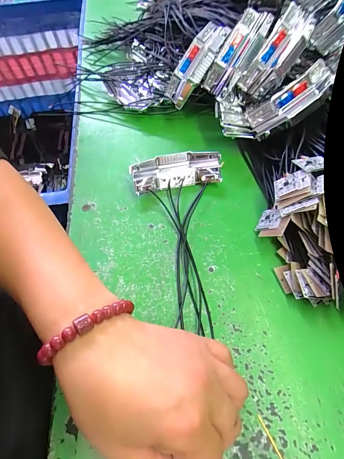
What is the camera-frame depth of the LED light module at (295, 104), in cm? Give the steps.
Edge pixels: (251, 128), (331, 71)
True size parallel to the image plane ~ 10.3 cm
Size in pixels = sqrt((331 - 251)**2 + (128 - 71)**2) = 98 px
Focal length ~ 280 px
Distance = focal length * true size / size in pixels = 280 * 10.3 / 98 = 29.4 cm
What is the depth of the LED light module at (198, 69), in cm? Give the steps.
Edge pixels: (228, 26), (176, 108)
True size parallel to the image plane ~ 11.3 cm
Size in pixels = sqrt((228 - 176)**2 + (108 - 26)**2) = 97 px
Distance = focal length * true size / size in pixels = 280 * 11.3 / 97 = 32.6 cm
